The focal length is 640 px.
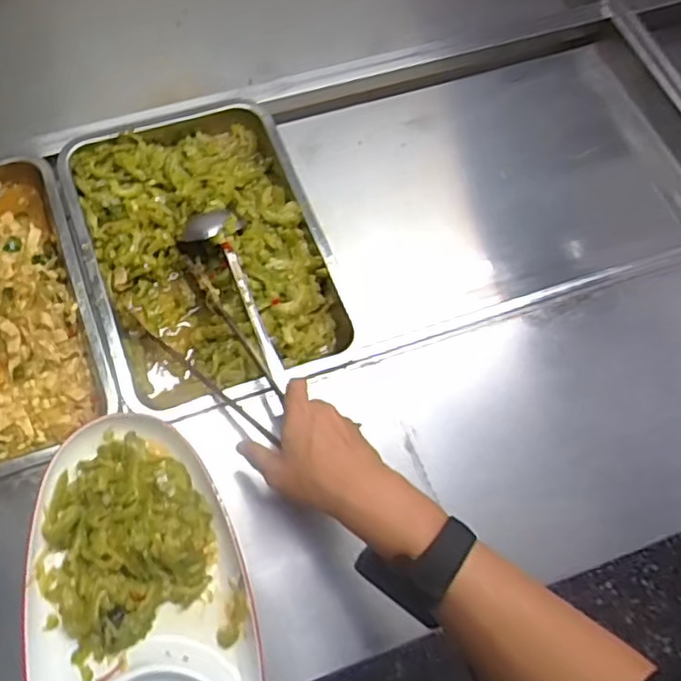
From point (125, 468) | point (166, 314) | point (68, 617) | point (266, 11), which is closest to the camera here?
point (68, 617)

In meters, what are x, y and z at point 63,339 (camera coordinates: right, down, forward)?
(-0.290, 0.000, 0.632)

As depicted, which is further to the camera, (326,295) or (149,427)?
(326,295)

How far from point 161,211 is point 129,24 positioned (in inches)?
15.98

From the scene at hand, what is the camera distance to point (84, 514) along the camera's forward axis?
0.541m

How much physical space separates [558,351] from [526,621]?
371mm

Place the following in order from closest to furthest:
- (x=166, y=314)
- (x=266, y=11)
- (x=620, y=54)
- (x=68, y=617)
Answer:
(x=68, y=617), (x=166, y=314), (x=266, y=11), (x=620, y=54)

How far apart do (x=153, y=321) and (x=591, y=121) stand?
0.758 metres

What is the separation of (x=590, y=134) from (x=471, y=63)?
0.888 feet

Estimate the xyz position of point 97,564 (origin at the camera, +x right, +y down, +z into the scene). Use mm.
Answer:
(-202, 184, 517)

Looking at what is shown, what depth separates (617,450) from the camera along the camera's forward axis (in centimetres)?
76.4

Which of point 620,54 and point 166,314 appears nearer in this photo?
point 166,314

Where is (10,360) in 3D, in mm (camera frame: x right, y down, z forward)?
(-347, 22, 626)

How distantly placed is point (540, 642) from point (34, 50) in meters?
1.008

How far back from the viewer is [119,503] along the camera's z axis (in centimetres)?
54.3

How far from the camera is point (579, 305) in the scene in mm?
775

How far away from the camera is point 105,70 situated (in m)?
0.911

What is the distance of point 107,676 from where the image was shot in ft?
1.648

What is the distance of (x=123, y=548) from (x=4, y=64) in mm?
821

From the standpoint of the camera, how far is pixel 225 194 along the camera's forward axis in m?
0.717

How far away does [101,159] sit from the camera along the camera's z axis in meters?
0.704

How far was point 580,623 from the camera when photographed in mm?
461

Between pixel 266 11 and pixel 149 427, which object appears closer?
pixel 149 427
